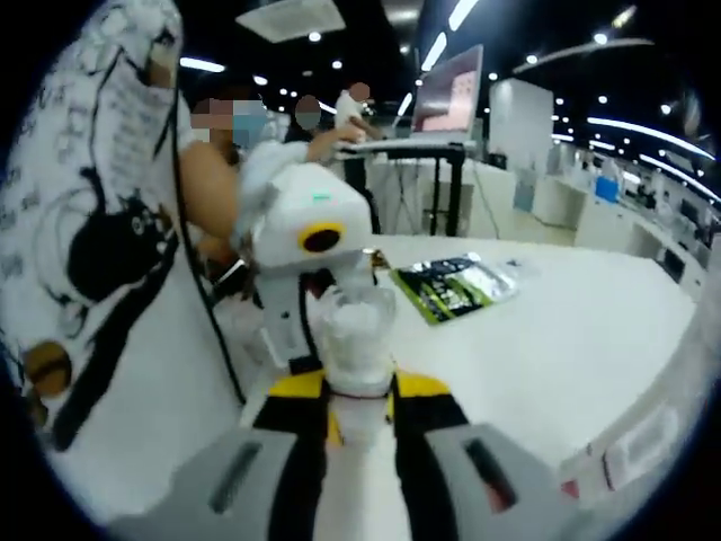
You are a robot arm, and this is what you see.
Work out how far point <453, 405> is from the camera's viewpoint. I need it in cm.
7.1
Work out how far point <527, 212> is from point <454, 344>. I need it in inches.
153.6
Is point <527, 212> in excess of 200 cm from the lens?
Yes
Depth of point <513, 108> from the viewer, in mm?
2524
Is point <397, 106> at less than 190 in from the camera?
Yes
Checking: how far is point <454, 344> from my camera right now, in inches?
8.3
